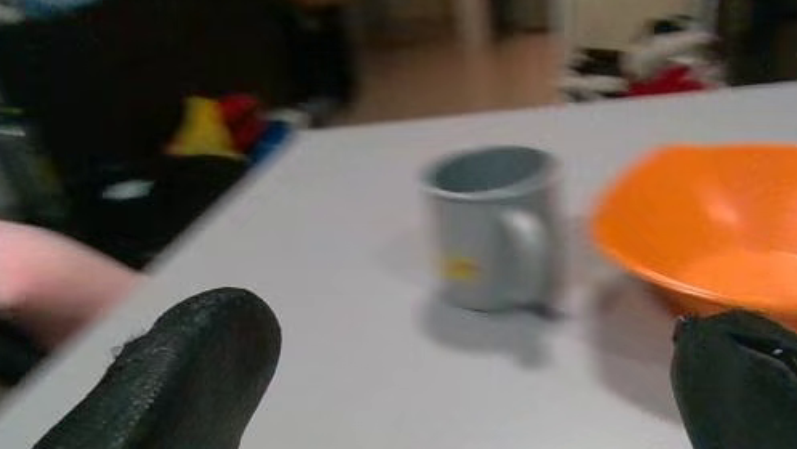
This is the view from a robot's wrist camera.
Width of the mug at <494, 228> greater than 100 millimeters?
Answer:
No.
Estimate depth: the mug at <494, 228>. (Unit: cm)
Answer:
36.0
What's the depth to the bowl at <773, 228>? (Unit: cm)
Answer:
39.4
